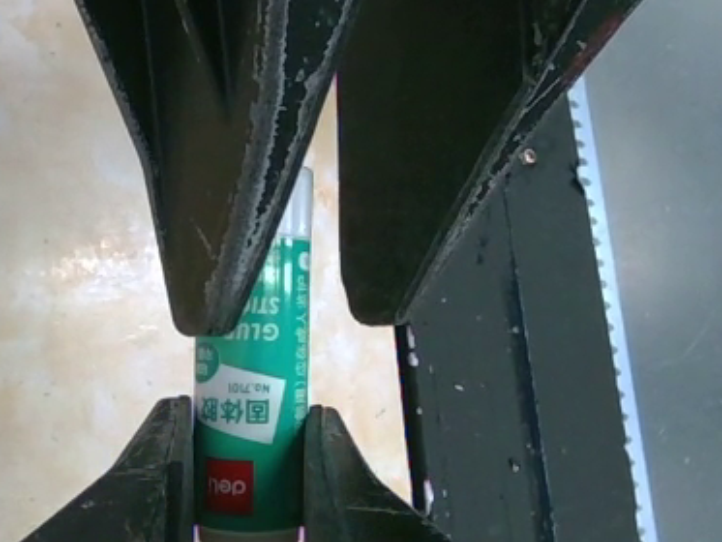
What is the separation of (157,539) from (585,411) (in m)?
0.347

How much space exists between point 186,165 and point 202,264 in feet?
0.049

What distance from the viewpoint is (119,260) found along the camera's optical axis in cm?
31.1

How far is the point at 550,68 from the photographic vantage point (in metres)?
0.126

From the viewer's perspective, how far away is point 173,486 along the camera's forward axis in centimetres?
10.2

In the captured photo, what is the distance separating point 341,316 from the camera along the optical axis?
357mm

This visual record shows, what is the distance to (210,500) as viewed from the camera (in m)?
0.131

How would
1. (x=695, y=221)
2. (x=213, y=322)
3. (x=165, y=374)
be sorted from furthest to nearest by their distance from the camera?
(x=695, y=221) → (x=165, y=374) → (x=213, y=322)

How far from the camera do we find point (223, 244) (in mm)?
119

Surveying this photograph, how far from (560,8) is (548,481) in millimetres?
298

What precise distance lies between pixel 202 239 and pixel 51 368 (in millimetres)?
189

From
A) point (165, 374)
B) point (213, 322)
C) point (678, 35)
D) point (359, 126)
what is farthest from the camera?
point (678, 35)

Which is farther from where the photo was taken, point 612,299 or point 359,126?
point 612,299

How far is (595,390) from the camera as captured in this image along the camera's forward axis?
1.360ft

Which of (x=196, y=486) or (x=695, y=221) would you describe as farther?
(x=695, y=221)

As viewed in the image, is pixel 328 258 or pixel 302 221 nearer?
pixel 302 221

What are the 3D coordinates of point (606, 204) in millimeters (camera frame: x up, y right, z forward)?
(33, 124, 452)

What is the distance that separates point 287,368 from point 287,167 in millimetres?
35

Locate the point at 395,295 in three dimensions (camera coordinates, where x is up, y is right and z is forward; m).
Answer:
(-0.004, 0.006, 0.146)

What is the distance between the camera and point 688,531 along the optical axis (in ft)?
1.387

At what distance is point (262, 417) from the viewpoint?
131mm

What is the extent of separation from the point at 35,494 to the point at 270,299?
185 mm

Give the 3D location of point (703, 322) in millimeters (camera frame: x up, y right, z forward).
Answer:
(-28, 179, 468)
